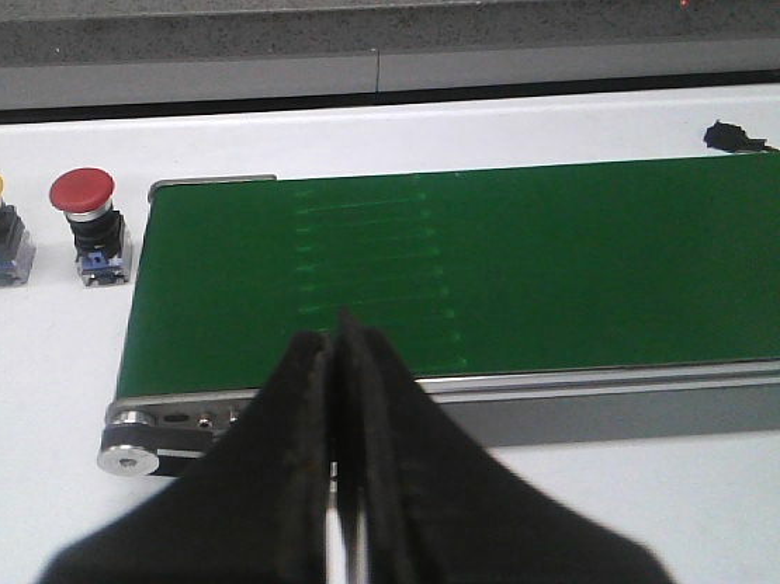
width across the red button at (82, 190) (cm) = 3.6
depth to the red button at (82, 190) (cm) = 42.3
